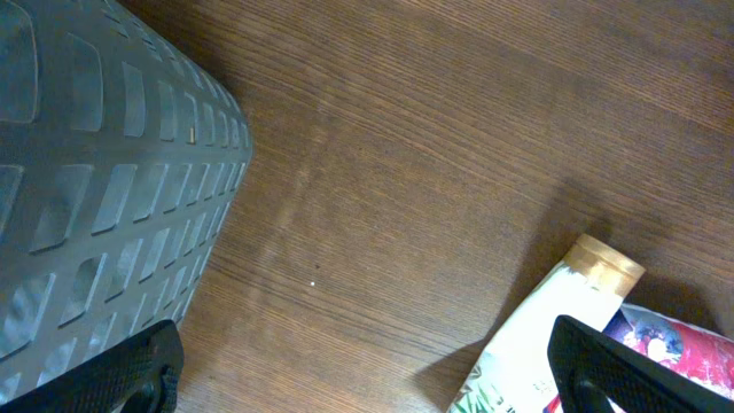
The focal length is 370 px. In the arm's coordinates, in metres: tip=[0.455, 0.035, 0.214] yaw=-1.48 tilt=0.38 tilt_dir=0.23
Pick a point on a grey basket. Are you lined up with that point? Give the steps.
Grey basket: at (126, 145)
Spot straight below the gripper: (381, 226)
Offset right in the picture ≈ -0.083 m
Offset up in the picture ≈ 0.051 m
Picture right, in the arm's axes = (cos(yaw), sin(yaw)) = (cos(-1.48), sin(-1.48)) = (0.091, -0.996)
Picture up, in the arm's axes = (-sin(yaw), cos(yaw)) = (0.996, 0.091)
Move = offset right × picture right + offset up × picture up = -0.083 × (0.091, -0.996) + 0.051 × (0.996, 0.091) = (0.043, 0.087) m
Goal = tip + move = (0.455, 0.035) + (0.043, 0.087) = (0.498, 0.122) m
Distance to move = √(0.043² + 0.087²) = 0.097 m
Lined up (within 0.02 m)? 0.097 ≥ 0.02, so no
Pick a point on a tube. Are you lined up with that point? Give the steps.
Tube: at (587, 285)
Spot straight below the gripper: (381, 226)
Offset right in the picture ≈ 0.151 m
Offset up in the picture ≈ -0.034 m
Picture right, in the arm's axes = (cos(yaw), sin(yaw)) = (cos(-1.48), sin(-1.48)) = (0.091, -0.996)
Picture up, in the arm's axes = (-sin(yaw), cos(yaw)) = (0.996, 0.091)
Move = offset right × picture right + offset up × picture up = 0.151 × (0.091, -0.996) + (-0.034) × (0.996, 0.091) = (-0.020, -0.153) m
Goal = tip + move = (0.455, 0.035) + (-0.020, -0.153) = (0.435, -0.118) m
Distance to move = √((-0.020)² + (-0.153)²) = 0.154 m
Lined up (within 0.02 m)? 0.154 ≥ 0.02, so no
